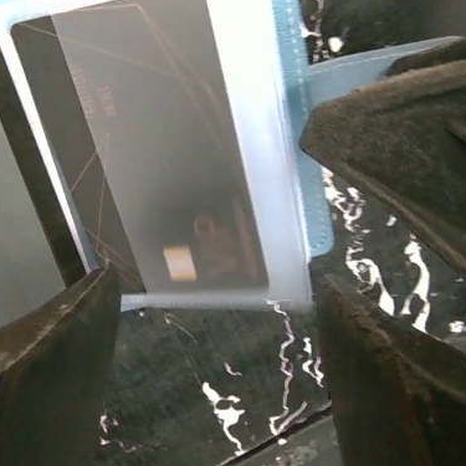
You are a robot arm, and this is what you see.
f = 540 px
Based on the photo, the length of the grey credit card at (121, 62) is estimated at 88 millimetres.
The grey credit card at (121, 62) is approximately 50 millimetres in width.
